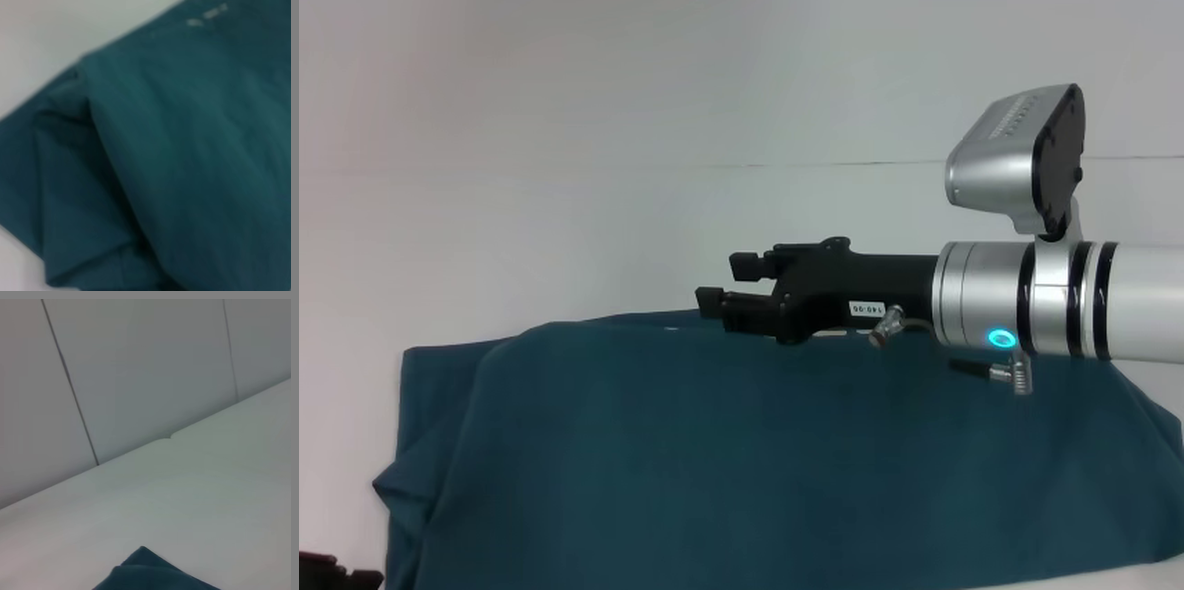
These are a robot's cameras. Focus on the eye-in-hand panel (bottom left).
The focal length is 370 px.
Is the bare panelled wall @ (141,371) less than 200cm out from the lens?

yes

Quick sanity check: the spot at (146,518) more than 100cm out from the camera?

no

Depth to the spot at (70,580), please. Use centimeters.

44cm

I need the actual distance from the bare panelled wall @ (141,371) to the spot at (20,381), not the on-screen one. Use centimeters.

24cm

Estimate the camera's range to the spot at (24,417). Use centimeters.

66cm

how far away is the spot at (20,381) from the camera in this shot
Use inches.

25in

